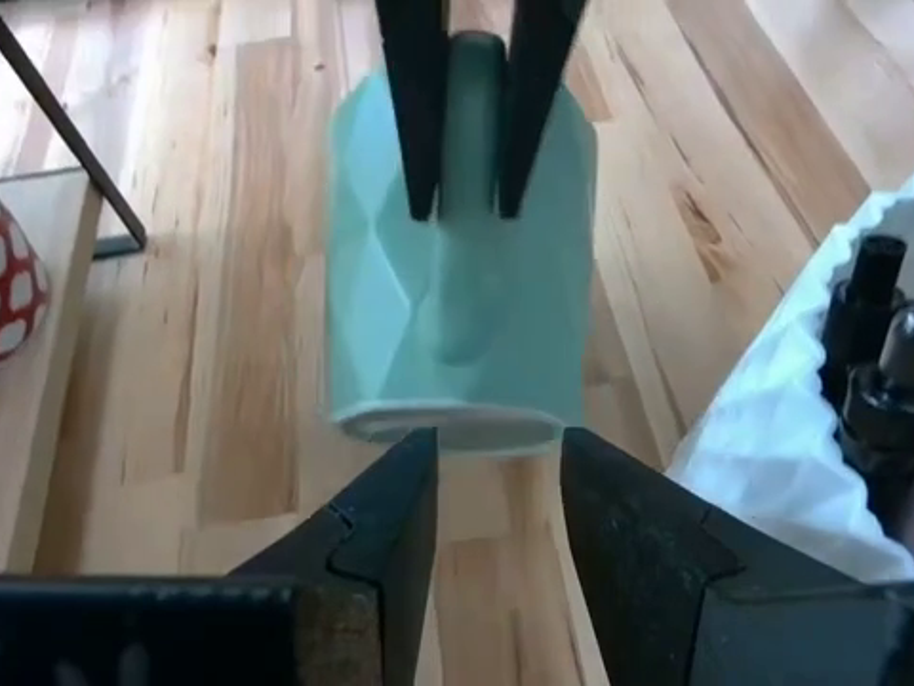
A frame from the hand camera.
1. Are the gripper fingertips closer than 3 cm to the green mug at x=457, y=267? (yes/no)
no
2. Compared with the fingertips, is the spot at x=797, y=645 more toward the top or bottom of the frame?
bottom
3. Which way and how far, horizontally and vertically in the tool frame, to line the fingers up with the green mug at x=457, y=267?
0.9 cm to the left and 2.6 cm up
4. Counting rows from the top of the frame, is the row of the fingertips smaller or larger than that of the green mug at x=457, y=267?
larger
